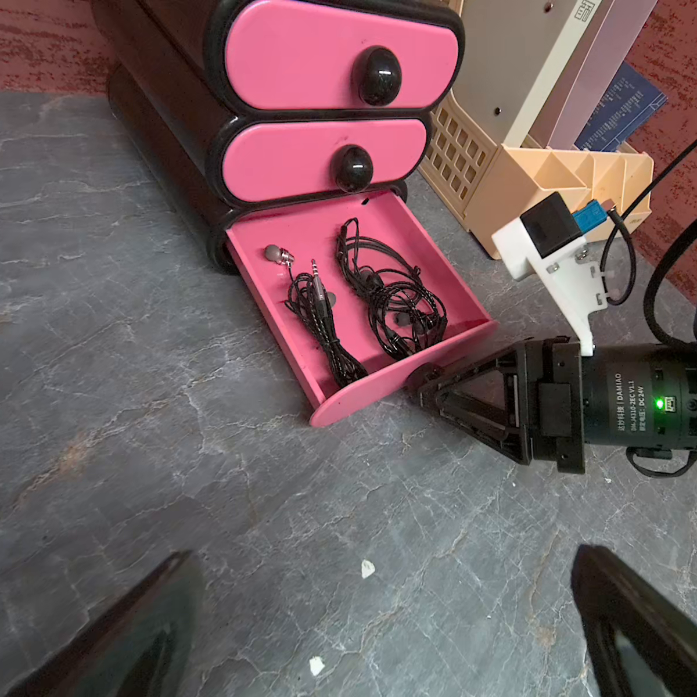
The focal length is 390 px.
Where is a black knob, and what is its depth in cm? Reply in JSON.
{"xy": [379, 68], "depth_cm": 23.2}
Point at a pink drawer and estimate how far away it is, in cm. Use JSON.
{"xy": [302, 228], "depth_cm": 35.0}
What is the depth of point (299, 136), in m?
0.25
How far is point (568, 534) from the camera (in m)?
0.28
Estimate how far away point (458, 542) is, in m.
0.25
